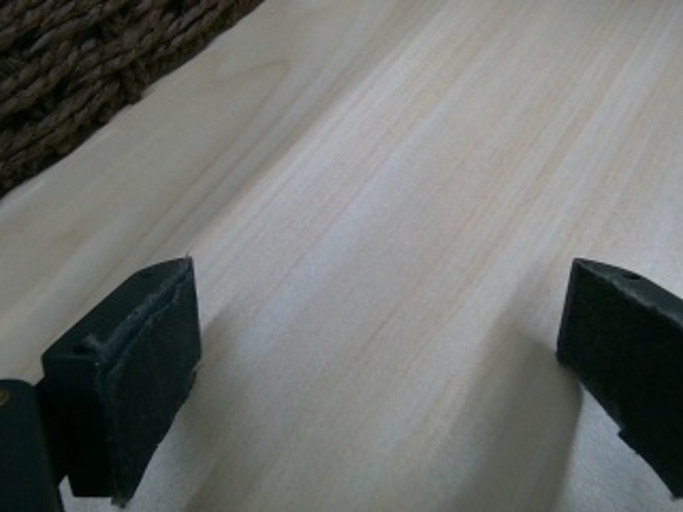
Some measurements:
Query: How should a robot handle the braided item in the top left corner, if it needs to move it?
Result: Grip it gently, without snagging the weave.
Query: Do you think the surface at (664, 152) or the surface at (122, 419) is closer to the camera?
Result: surface at (122, 419)
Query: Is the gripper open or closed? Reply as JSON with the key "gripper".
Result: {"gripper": "open"}
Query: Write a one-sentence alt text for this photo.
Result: Two dark gripper fingers are spread above a pale wood-grain surface, with a brown woven item in the corner.
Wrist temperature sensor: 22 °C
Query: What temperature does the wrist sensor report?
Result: 22 °C
